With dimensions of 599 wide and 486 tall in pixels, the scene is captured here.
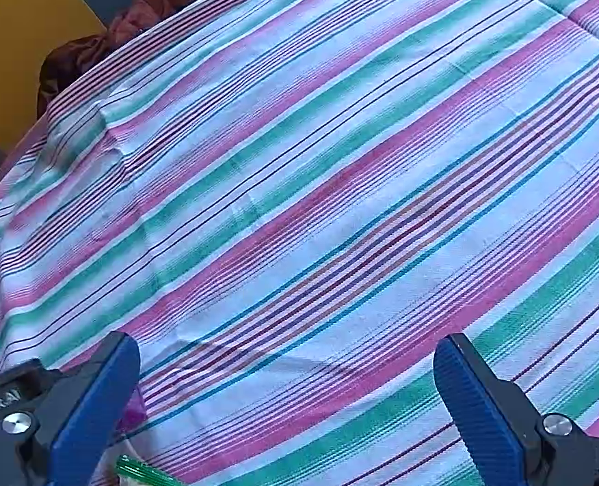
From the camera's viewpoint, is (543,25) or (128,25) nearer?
(543,25)

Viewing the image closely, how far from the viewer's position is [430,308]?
0.180 m

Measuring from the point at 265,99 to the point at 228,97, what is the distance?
3.7cm

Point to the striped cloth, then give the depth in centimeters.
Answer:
(391, 152), 22.5 centimeters

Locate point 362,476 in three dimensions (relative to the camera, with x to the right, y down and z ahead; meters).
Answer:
(0.027, 0.100, 0.158)

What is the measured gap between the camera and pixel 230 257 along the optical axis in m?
0.235

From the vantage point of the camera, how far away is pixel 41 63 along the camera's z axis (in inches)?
27.38

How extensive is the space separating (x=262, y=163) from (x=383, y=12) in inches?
5.99

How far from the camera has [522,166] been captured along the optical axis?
190 mm

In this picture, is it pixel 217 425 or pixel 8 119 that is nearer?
pixel 217 425

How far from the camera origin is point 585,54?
0.646 ft

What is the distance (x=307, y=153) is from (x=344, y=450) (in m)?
0.166

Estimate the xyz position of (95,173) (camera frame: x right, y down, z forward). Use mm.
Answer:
(-173, -58, 323)

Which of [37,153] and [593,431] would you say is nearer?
[593,431]

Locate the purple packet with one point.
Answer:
(135,408)

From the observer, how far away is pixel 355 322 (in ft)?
0.629

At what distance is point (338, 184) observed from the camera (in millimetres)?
228

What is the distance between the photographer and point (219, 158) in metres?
0.275
